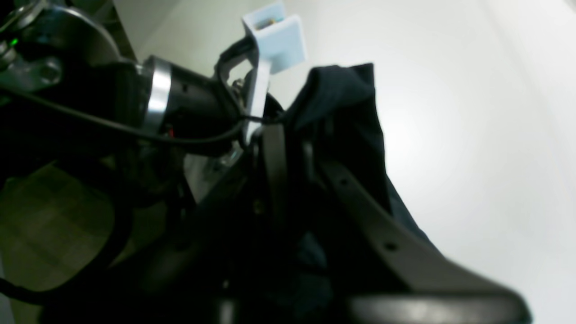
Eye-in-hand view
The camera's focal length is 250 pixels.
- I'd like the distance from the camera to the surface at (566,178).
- 23.2 cm.
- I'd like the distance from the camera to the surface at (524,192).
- 23.0 cm.
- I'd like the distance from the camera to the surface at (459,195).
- 23.2 cm.
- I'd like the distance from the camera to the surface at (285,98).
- 28.4 cm.
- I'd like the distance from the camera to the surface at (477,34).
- 30.2 cm.
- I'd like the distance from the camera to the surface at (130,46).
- 33.3 cm.
